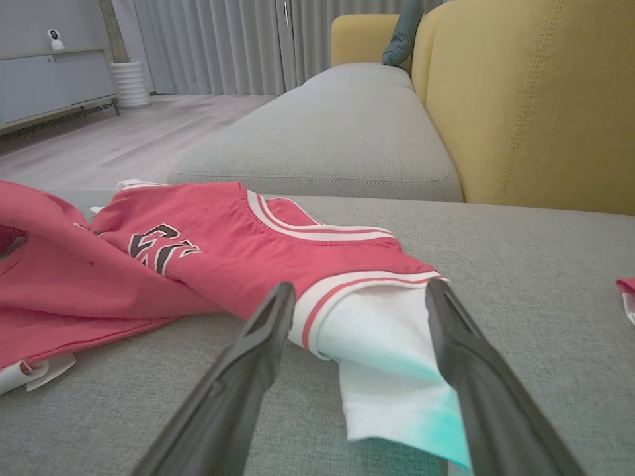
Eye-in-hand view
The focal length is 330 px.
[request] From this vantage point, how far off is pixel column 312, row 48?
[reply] around 340.7 cm
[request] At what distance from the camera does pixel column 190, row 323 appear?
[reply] around 21.3 cm
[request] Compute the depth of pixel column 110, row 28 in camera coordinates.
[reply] around 302.2 cm
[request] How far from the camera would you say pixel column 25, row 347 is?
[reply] around 19.3 cm
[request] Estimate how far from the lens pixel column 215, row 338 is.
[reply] around 20.0 cm
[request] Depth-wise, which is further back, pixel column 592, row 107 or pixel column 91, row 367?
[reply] pixel column 592, row 107
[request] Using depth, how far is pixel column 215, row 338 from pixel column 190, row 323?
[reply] around 2.4 cm
